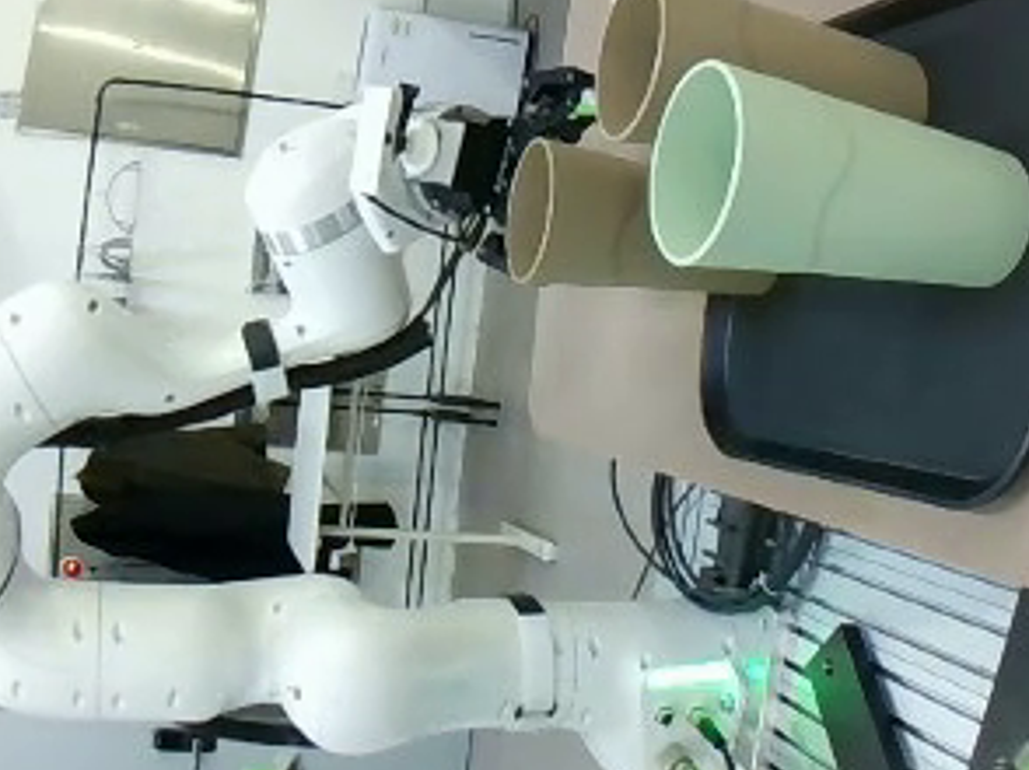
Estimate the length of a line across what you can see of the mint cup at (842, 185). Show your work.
Physical size ~ 7.2 cm
Endpoints: (835, 273), (849, 103)
Apparent size = sqrt((849 - 835)**2 + (273 - 103)**2) = 171 px
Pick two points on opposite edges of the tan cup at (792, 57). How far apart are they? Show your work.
Physical size ~ 16.3 cm
Endpoints: (600, 57), (911, 57)
Apparent size = 911 - 600 = 311 px
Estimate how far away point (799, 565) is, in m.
0.986
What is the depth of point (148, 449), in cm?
402.4
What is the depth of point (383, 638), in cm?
96.2
